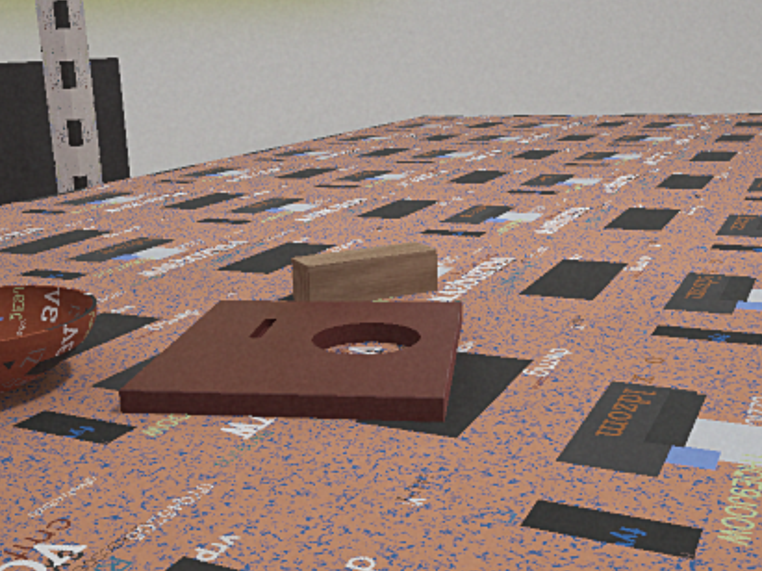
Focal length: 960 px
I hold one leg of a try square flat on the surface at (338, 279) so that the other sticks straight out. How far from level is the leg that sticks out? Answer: 0 degrees.
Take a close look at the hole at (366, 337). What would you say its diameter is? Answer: 0.05 m.
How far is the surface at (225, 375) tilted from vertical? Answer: 90 degrees.
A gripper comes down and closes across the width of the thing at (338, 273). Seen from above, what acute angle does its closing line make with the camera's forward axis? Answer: 26 degrees.
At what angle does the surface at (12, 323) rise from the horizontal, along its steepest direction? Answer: 44 degrees.
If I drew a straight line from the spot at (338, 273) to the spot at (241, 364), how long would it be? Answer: 0.12 m.
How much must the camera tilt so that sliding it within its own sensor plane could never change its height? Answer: 76 degrees.
